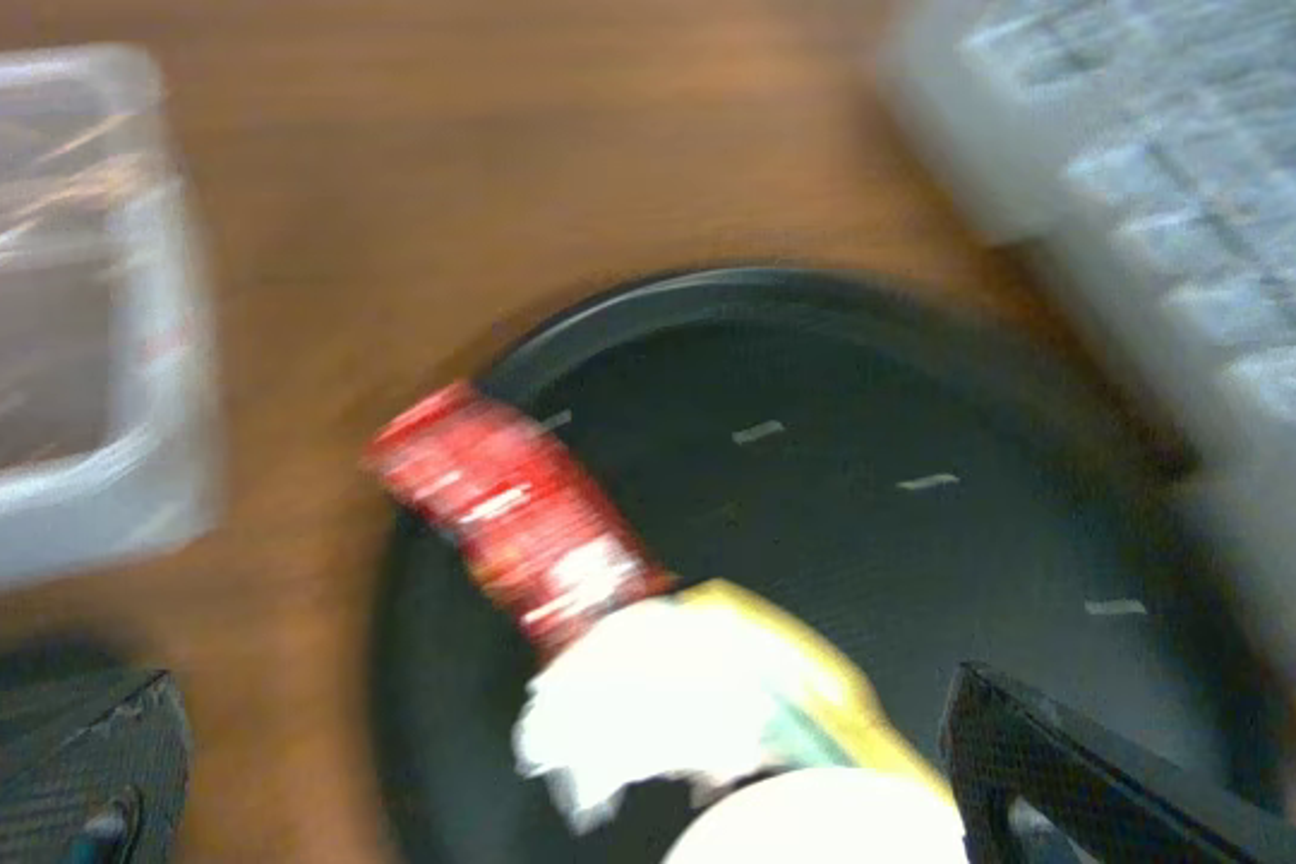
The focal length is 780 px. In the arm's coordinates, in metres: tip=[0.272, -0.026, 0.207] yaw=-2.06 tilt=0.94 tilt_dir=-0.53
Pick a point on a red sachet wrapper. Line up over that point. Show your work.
Red sachet wrapper: at (464, 457)
Spot straight below the gripper: (530, 796)
Gap right in the image ~ -0.031 m
Gap up in the image ~ 0.120 m
Image right, in the arm's axes = (cos(yaw), sin(yaw)) = (cos(-2.06), sin(-2.06)) = (-0.470, -0.883)
Image up, in the arm's axes = (-sin(yaw), cos(yaw)) = (0.883, -0.470)
Move = gap right * image right + gap up * image up = -0.031 * (-0.470, -0.883) + 0.120 * (0.883, -0.470) = (0.121, -0.029) m
Target = tip + move = (0.272, -0.026) + (0.121, -0.029) = (0.393, -0.055) m
Length of the move = sqrt(0.121**2 + (-0.029)**2) = 0.124 m
Lined up before moving (within 0.02 m)? 0.124 >= 0.02, so no
